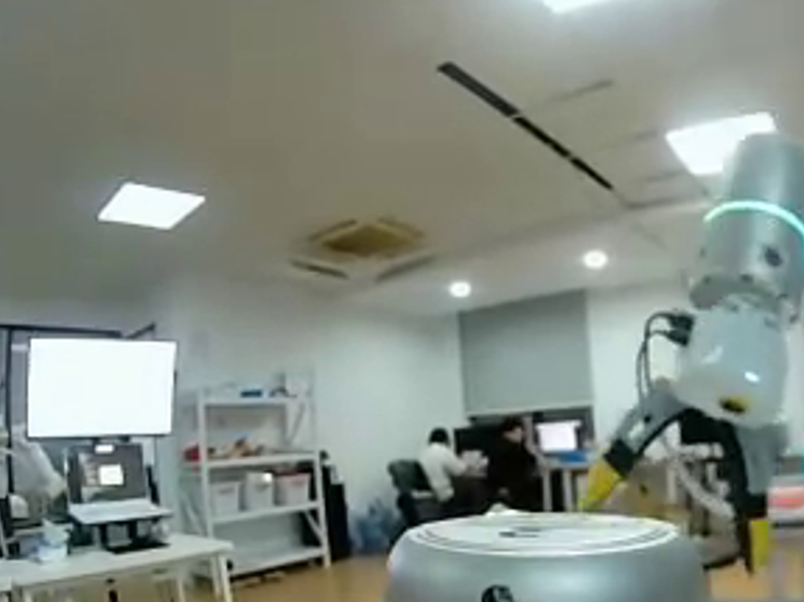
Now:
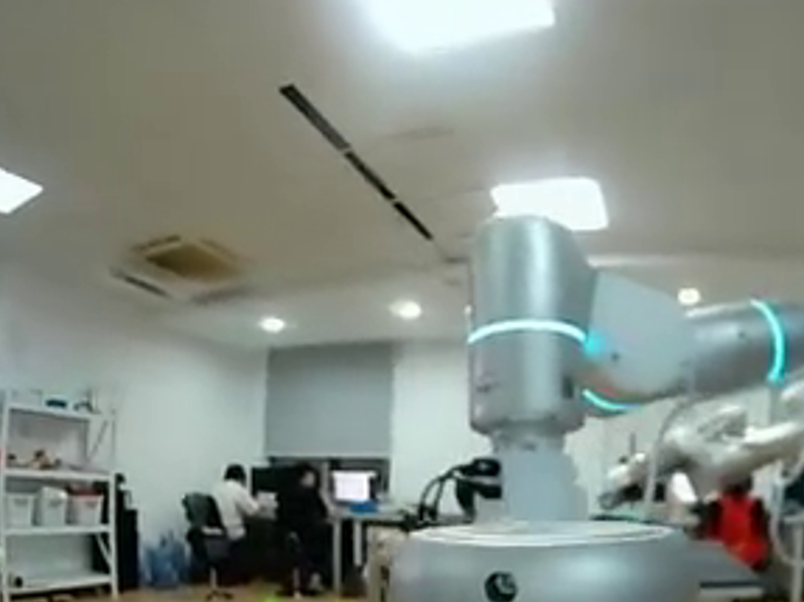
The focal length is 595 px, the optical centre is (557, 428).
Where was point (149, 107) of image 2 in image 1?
[305, 106]
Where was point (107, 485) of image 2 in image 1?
[312, 464]
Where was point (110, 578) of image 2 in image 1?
[322, 551]
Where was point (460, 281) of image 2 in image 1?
[647, 227]
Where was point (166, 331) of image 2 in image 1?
[353, 310]
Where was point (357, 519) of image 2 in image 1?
[565, 469]
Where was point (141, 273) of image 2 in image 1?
[319, 259]
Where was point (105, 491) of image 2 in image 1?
[310, 469]
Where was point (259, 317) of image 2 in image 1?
[445, 284]
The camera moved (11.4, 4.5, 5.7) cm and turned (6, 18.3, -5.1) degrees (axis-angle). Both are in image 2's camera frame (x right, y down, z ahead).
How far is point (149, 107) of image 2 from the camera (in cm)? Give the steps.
Same point in image 1: (305, 106)
Lens distortion: too large to triangulate
Depth ≈ 196.3 cm
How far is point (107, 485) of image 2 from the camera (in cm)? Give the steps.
Same point in image 1: (312, 464)
Lens distortion: too large to triangulate
Depth ≈ 389.7 cm
